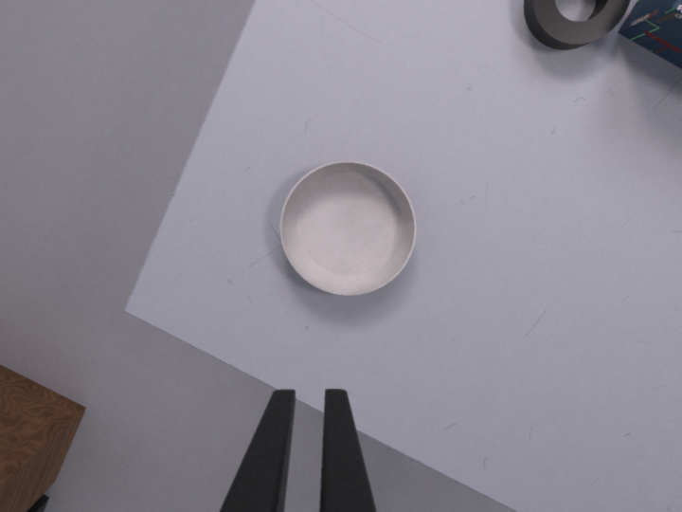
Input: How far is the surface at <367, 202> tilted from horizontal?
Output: 0°.
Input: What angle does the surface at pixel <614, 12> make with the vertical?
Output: 90°.
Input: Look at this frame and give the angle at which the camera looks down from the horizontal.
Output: 76°.
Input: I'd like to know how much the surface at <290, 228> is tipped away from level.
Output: 68°.
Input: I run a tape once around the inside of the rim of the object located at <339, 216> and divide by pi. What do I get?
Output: 9.0cm.
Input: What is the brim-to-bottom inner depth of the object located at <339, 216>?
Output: 2.1cm.
